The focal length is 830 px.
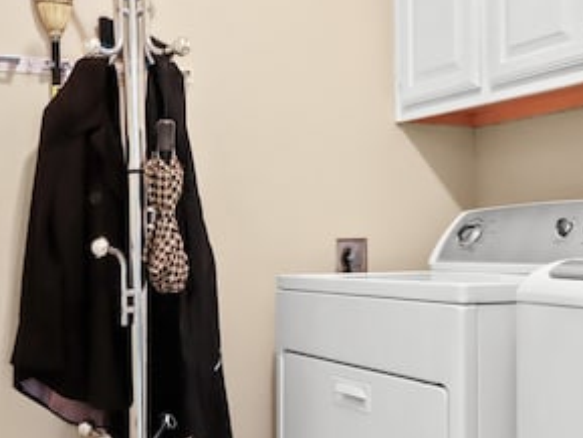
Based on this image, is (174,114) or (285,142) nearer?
(174,114)

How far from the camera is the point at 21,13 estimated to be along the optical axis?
205cm

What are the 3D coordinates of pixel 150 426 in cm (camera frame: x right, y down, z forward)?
(-35, 51, 199)

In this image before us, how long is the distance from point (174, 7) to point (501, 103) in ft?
3.17

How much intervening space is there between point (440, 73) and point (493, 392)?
3.51ft

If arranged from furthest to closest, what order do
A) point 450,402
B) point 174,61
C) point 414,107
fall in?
point 414,107
point 174,61
point 450,402

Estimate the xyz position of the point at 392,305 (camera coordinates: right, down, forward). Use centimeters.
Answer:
(21, 19, 184)

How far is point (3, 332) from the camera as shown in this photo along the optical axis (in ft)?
6.62

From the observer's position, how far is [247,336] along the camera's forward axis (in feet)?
7.78

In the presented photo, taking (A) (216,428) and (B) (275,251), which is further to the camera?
(B) (275,251)

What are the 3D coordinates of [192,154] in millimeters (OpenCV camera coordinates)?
(-265, -172, 2189)

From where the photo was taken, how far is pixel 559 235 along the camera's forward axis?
220 centimetres

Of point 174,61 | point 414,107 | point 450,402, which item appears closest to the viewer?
point 450,402

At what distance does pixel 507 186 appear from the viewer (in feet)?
8.75

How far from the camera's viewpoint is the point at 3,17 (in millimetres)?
2031

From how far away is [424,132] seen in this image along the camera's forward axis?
8.83ft

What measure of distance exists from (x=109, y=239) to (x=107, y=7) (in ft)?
2.21

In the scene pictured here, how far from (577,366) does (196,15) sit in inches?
54.4

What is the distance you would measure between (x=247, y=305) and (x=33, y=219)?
731 mm

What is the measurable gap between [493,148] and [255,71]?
83 cm

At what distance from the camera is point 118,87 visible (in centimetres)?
197

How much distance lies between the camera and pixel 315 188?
2491 millimetres

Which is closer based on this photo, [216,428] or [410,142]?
[216,428]
